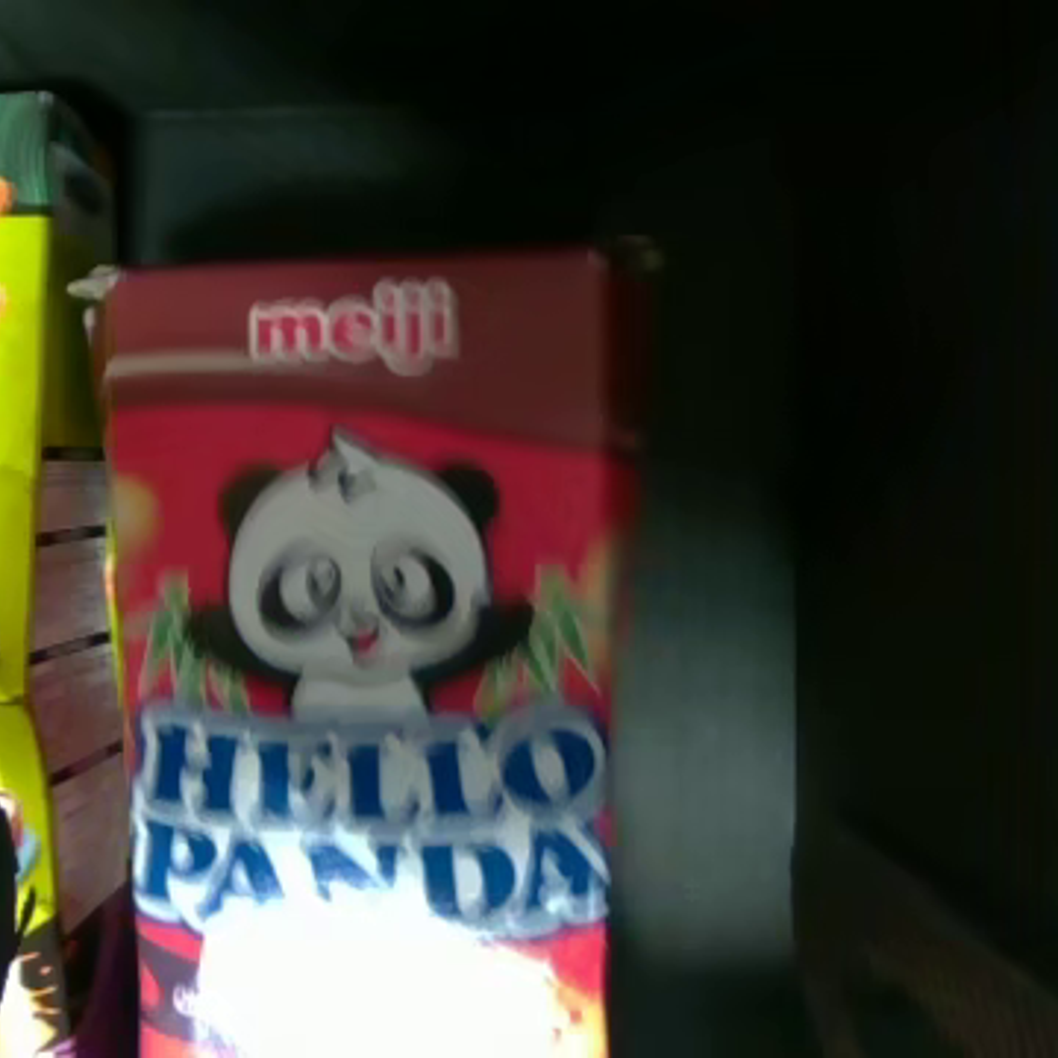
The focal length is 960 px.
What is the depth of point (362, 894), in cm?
11.1
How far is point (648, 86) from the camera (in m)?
0.145
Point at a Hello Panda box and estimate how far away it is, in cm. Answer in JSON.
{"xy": [371, 436], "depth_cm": 11.0}
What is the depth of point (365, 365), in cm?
11.0
